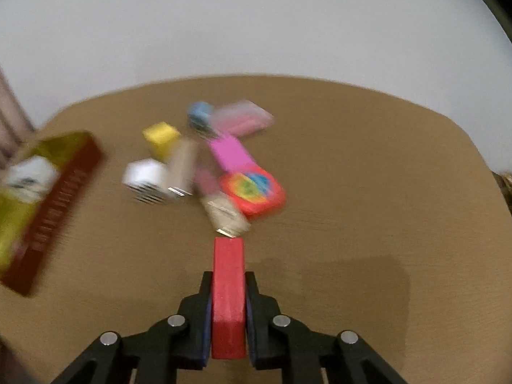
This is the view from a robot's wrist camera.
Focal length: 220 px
### For the red block seen at x=228, y=285 and the yellow cube seen at x=160, y=135 to be equally far from the camera by moving only the red block seen at x=228, y=285, should the red block seen at x=228, y=285 go away from the camera or toward the camera?
Away from the camera.

### Using screen coordinates where y increases downward, is the dy needed to move a cursor from the yellow cube seen at x=160, y=135 to the red block seen at x=228, y=285 positive or negative?
Positive.

